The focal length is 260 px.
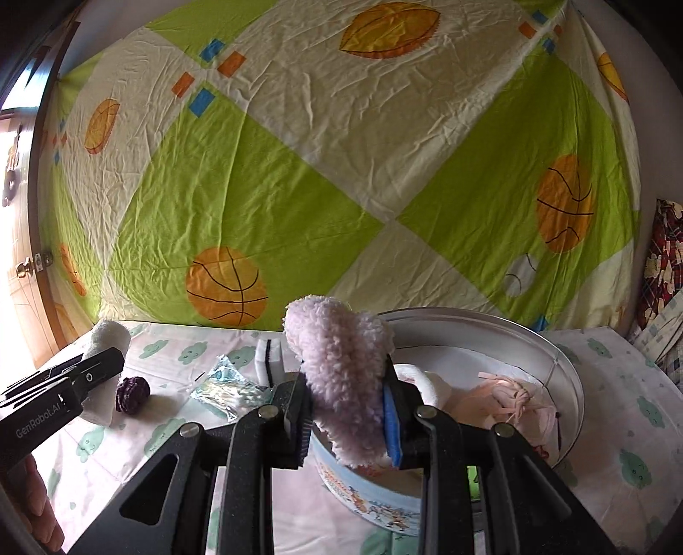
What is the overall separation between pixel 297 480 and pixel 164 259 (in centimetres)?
38.1

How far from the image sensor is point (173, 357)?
349 mm

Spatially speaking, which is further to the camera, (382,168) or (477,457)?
(382,168)

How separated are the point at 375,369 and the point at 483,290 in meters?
0.33

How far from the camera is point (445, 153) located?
27.7 cm

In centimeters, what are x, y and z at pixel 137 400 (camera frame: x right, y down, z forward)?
(-25.0, 12.8, 22.4)

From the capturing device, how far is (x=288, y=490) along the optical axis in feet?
0.55

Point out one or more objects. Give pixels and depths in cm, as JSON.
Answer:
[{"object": "fuzzy pink cloth", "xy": [342, 372], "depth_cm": 9.6}]

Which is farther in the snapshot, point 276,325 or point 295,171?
point 276,325

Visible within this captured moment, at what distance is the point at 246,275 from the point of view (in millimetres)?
365

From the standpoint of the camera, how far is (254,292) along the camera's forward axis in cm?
38.3

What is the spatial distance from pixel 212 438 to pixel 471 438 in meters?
0.08

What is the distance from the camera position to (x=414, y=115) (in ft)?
0.87

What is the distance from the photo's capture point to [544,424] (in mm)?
165

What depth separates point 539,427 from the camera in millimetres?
162

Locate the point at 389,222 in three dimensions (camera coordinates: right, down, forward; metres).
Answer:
(0.059, -0.093, 0.329)

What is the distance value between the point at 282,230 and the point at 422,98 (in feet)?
0.84

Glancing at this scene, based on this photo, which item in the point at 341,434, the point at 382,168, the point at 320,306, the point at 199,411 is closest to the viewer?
the point at 341,434
